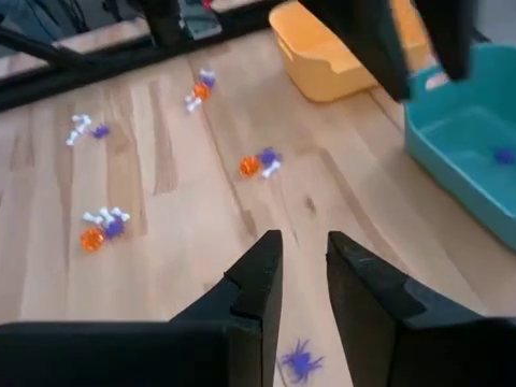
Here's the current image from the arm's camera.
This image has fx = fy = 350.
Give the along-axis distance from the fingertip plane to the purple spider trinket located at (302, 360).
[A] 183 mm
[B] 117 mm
B
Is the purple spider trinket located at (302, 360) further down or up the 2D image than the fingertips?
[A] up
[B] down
B
